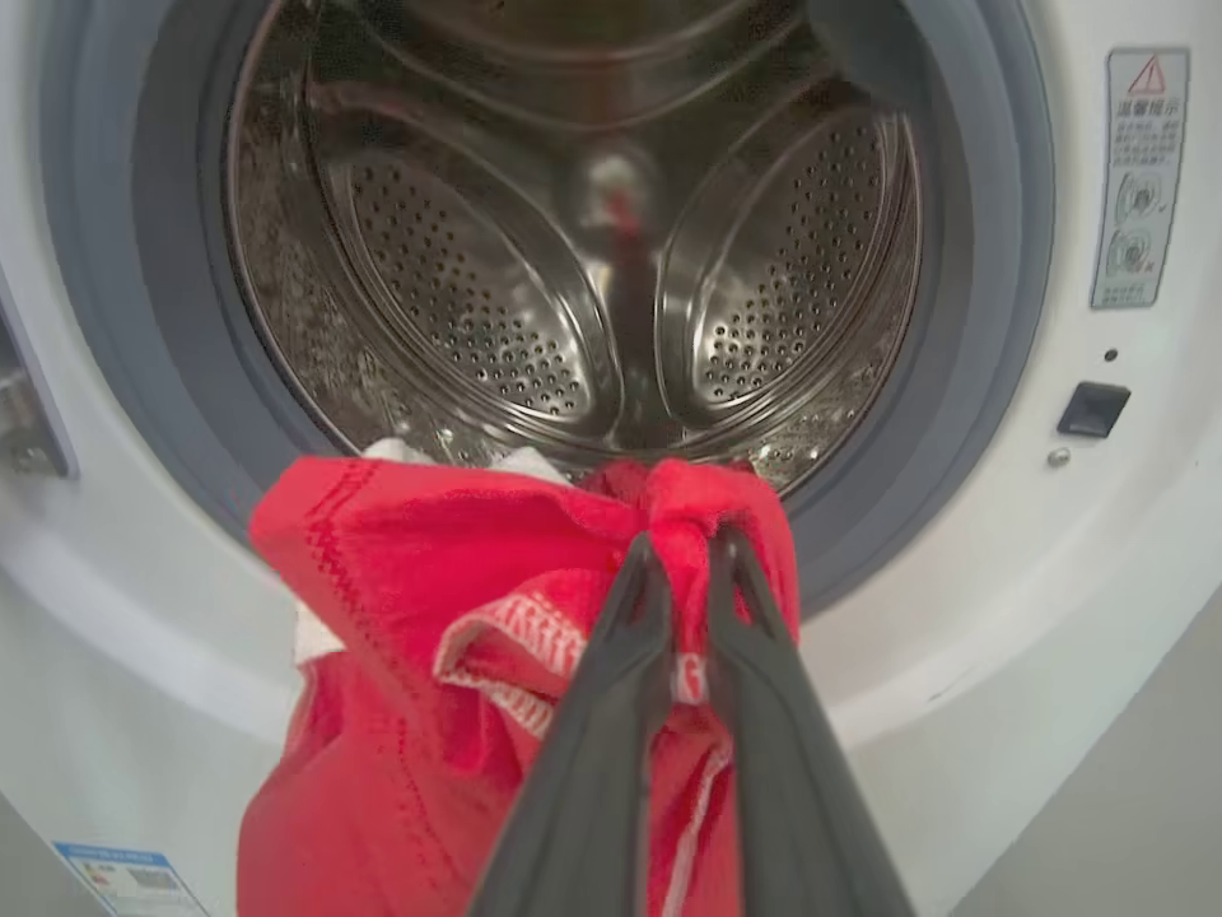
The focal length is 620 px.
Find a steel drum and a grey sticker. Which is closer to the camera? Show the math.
Steel drum: at (587, 255), depth ≈ 54.5 cm
Grey sticker: at (1139, 178), depth ≈ 19.6 cm
Comparison: 19.6 < 54.5
Closer: grey sticker
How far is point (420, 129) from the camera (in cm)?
48.8
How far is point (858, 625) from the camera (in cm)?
30.4
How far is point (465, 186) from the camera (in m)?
0.515
